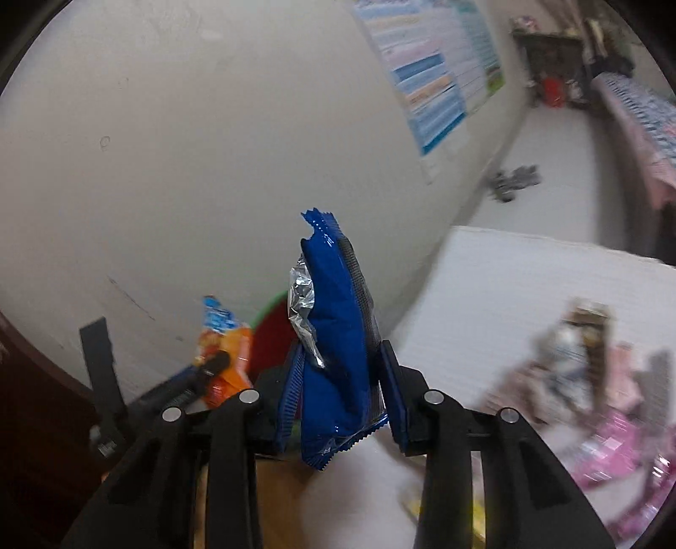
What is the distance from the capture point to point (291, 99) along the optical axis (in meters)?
0.406

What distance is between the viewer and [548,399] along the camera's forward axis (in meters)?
0.145

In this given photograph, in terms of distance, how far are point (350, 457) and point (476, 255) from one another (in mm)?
313

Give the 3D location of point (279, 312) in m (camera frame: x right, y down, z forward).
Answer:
(-0.101, 0.048, 0.441)

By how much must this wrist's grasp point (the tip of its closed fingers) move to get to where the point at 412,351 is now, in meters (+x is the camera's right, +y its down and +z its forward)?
(0.089, 0.044, 0.169)

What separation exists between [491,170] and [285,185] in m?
1.071

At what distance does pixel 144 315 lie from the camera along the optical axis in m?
0.374

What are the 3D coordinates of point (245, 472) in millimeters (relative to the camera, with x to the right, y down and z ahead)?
(-21, 43, 45)

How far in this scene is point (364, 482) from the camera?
220 mm

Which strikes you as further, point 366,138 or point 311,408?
point 366,138

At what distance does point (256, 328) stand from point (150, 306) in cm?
20.6

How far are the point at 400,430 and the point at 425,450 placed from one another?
0.011 m

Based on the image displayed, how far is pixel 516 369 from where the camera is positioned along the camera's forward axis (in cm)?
22.1

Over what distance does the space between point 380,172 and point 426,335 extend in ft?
1.520

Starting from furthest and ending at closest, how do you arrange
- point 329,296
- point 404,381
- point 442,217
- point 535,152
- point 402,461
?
point 535,152
point 442,217
point 402,461
point 329,296
point 404,381

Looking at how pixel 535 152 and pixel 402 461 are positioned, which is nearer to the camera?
pixel 402 461

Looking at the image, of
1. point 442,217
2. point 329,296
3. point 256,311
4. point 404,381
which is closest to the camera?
point 404,381

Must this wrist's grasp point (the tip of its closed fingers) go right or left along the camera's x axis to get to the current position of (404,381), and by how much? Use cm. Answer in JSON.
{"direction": "right", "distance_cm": 2.2}

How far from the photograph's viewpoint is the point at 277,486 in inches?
9.38

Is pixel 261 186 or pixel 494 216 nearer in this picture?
pixel 261 186

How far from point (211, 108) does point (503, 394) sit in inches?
21.70

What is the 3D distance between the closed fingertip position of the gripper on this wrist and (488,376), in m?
0.202

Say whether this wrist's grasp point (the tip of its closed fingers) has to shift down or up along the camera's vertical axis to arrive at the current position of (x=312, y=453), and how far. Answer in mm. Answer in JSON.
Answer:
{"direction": "down", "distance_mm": 38}

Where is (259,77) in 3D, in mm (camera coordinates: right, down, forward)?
(-145, -380, 350)

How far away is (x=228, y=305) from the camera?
48.0 cm

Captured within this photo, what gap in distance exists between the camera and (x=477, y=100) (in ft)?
2.662

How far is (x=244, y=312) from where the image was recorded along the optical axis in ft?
1.664
